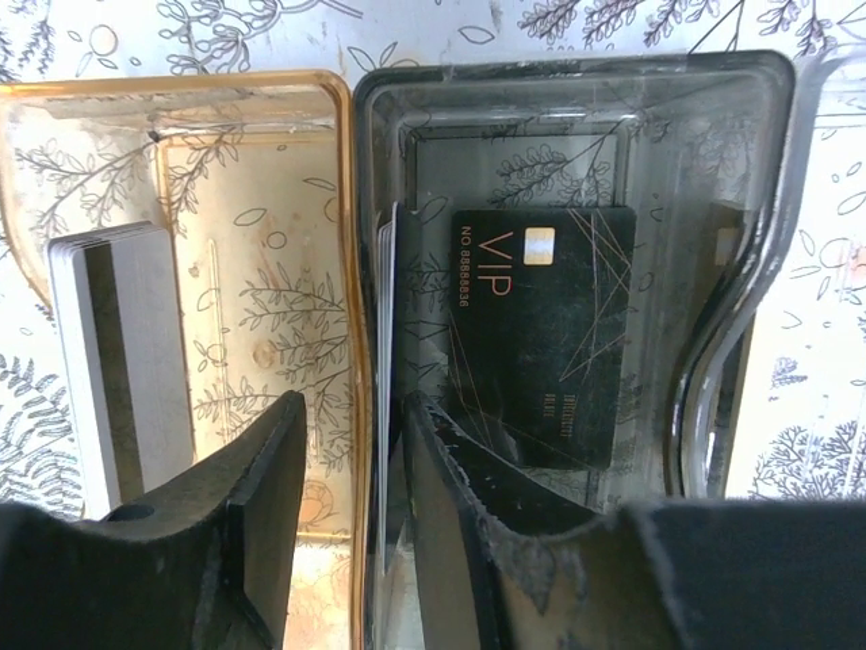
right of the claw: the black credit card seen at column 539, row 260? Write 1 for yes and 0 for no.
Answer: 1
